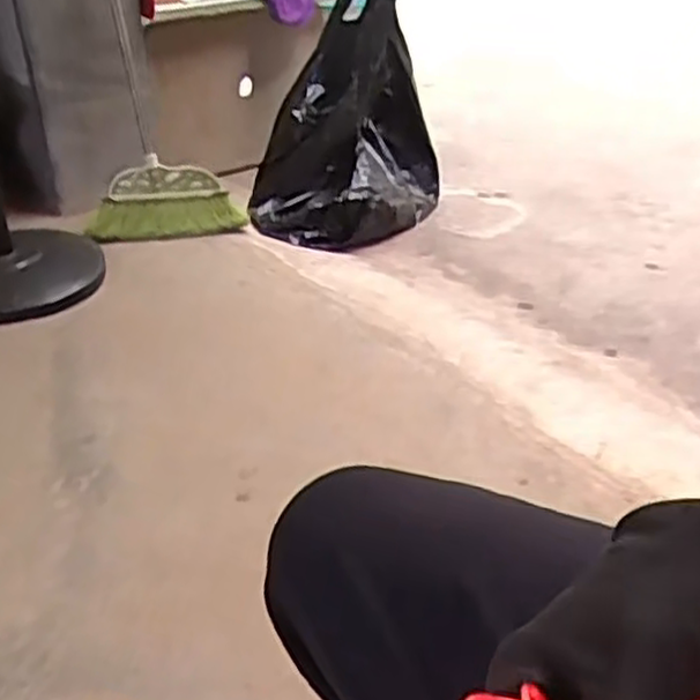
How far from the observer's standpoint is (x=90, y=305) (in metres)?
1.526

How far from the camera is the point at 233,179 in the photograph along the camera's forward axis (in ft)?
6.918

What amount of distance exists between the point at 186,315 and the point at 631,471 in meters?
0.817

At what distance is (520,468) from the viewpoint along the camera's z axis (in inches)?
48.11

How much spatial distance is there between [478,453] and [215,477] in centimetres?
38.4

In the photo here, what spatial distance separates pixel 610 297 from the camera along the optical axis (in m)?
1.681

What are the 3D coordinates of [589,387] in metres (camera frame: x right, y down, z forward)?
(0.397, 0.063, 1.428)

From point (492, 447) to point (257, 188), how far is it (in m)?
1.257

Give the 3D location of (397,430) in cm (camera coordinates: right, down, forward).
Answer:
(7.4, 12.5, 131.9)

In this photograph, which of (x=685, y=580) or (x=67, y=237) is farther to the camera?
(x=67, y=237)

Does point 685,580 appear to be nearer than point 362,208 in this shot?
Yes

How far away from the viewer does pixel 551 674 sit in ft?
0.915

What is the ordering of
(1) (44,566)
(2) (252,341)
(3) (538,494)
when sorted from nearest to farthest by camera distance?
(1) (44,566)
(3) (538,494)
(2) (252,341)

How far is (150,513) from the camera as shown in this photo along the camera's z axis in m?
1.123

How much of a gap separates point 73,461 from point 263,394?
1.045ft

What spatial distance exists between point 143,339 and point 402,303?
50.3 centimetres

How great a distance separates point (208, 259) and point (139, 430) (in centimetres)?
60.0

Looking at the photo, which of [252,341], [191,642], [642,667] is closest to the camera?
[642,667]

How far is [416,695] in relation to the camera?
0.463m

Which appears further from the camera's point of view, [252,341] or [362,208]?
[362,208]

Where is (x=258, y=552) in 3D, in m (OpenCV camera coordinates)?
(-0.120, 0.265, 1.092)

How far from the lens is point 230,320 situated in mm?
1528

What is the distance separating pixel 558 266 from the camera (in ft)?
5.857
